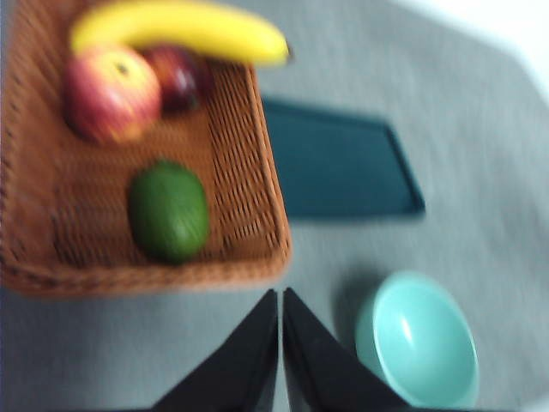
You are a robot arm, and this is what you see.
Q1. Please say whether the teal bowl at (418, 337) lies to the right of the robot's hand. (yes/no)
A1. Yes.

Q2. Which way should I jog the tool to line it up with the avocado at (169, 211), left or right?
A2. Left.

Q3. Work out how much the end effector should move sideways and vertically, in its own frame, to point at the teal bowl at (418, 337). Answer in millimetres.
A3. 139mm to the right; 194mm down.

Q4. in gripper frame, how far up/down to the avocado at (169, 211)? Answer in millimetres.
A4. 28mm down.

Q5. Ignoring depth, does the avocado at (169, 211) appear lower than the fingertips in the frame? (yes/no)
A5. No.

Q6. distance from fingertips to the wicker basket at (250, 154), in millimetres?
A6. 241mm.

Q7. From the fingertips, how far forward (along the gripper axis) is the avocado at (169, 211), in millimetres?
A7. 150mm.

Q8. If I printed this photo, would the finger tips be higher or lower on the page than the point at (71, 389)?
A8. Higher.

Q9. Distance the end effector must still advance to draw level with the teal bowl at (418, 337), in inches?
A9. 8.8in.

